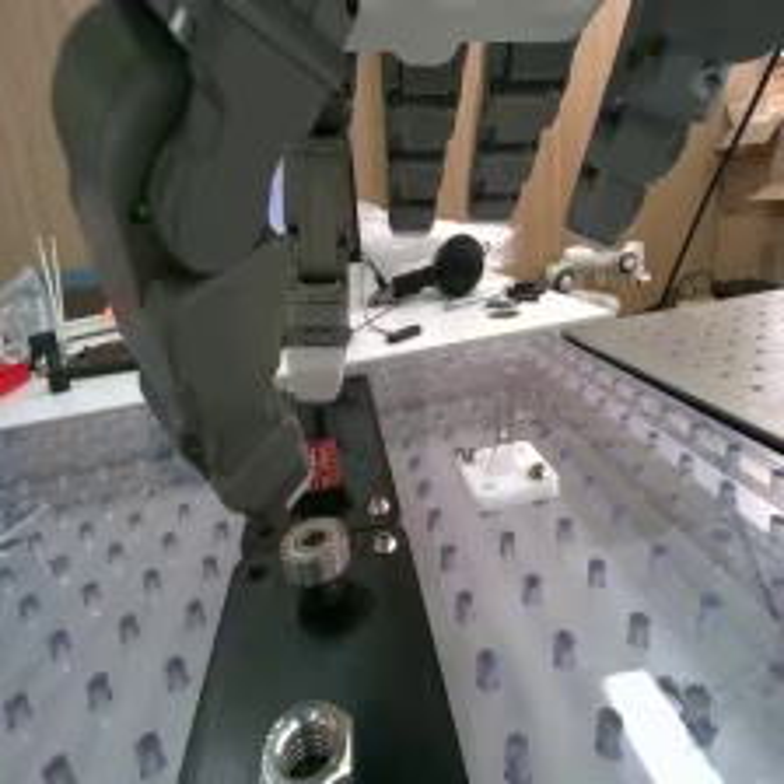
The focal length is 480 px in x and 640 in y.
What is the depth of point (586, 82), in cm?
255.2
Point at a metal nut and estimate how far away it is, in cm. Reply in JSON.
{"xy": [309, 743], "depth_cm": 10.3}
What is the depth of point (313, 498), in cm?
21.8
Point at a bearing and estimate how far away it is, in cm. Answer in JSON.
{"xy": [316, 551], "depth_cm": 15.7}
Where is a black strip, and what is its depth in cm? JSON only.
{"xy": [358, 673], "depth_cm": 13.6}
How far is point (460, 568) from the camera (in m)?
0.182
